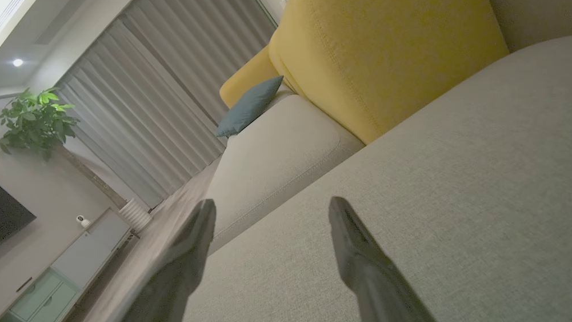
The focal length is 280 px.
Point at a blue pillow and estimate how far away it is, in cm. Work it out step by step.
Position in the image: (246, 111)
Edge pixels: (220, 136), (280, 76)
Span in pixels = sqrt((280 - 220)^2 + (136 - 76)^2) = 85 px
Actual span: about 54.7 cm
Distance = focal length * actual span / span in pixels = 280 * 54.7 / 85 = 180.2 cm
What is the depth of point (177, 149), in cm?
395.2
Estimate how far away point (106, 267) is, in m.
3.107
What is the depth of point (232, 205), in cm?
74.7
